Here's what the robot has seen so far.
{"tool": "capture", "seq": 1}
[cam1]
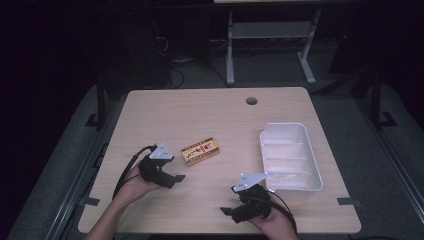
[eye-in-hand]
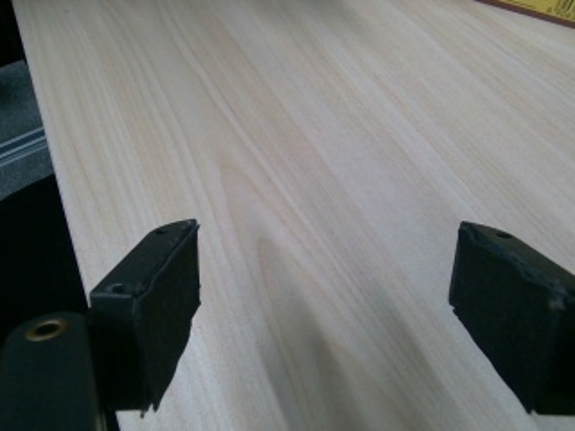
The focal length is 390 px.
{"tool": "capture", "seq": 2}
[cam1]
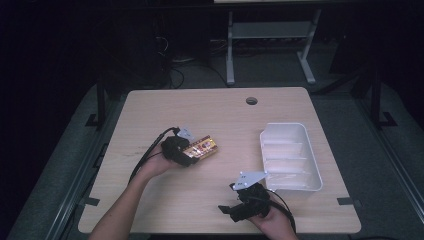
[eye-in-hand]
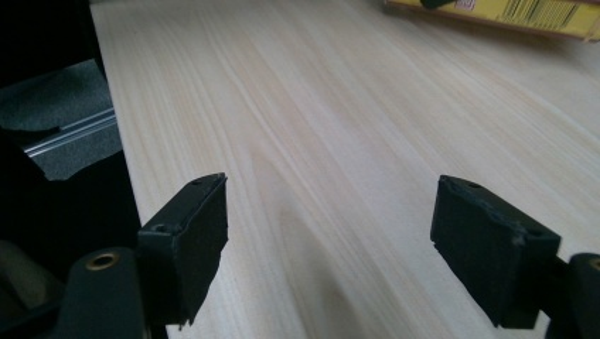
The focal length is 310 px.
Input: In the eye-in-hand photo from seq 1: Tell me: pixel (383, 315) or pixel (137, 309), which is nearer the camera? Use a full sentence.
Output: Of pixel (383, 315) and pixel (137, 309), the shallower in depth is pixel (137, 309).
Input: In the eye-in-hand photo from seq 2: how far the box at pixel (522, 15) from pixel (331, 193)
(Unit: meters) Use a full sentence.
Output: The straight-line distance between the box at pixel (522, 15) and pixel (331, 193) is 0.155 m.
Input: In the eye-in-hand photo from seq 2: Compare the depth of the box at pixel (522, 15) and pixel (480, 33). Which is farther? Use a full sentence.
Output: Of the pair the box at pixel (522, 15) and pixel (480, 33), the one farther out is pixel (480, 33).
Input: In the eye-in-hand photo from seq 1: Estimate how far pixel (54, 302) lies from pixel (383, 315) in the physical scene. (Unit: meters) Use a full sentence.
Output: The straight-line distance between pixel (383, 315) and pixel (54, 302) is 0.227 m.
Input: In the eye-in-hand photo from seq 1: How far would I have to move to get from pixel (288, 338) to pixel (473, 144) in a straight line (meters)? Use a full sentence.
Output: Pixel (473, 144) lies at a distance from pixel (288, 338) of about 0.106 m.
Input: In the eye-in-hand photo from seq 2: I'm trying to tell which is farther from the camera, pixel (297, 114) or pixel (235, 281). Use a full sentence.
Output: Comparing how far pixel (297, 114) and pixel (235, 281) are from the camera, the farther is pixel (297, 114).
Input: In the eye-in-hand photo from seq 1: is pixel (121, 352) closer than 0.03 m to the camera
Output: no
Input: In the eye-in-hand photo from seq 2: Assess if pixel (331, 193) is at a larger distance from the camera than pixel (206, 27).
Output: no
